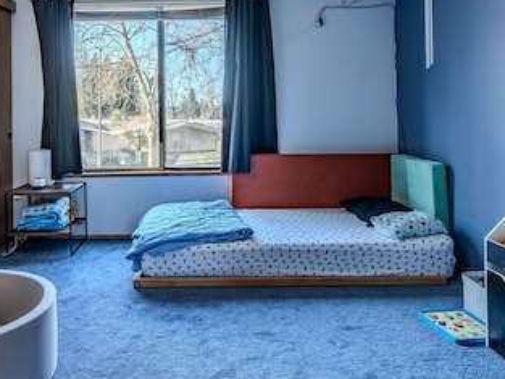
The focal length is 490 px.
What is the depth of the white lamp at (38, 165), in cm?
390.0
